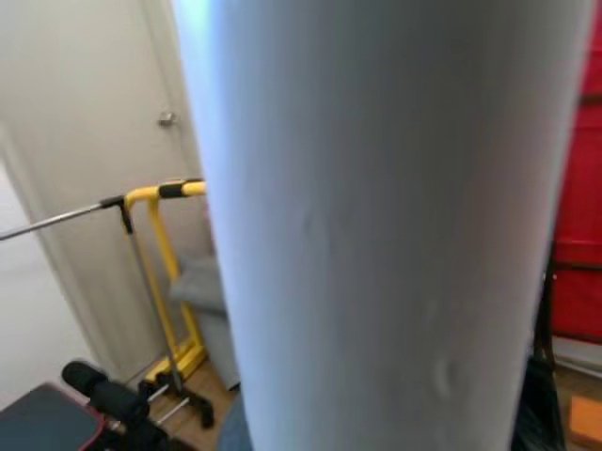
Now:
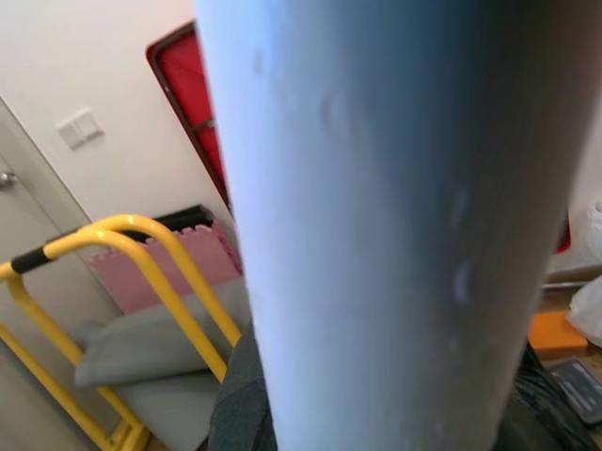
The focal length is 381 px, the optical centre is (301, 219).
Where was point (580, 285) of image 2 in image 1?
out of view
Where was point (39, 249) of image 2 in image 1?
[180, 184]
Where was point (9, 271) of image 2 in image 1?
[154, 193]
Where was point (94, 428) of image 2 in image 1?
[169, 333]
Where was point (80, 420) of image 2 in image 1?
[162, 322]
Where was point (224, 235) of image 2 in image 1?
hidden
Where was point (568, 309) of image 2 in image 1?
out of view
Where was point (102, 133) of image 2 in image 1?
hidden
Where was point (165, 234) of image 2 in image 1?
hidden
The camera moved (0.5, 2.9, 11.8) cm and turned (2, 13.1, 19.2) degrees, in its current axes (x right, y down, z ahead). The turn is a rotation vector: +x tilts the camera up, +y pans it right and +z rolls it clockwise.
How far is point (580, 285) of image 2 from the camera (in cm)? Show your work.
In image 1: out of view, so can't triangulate
Depth by eye ≈ 96.7 cm
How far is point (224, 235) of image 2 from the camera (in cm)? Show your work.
In image 1: hidden, so can't triangulate
Depth by eye ≈ 109.7 cm
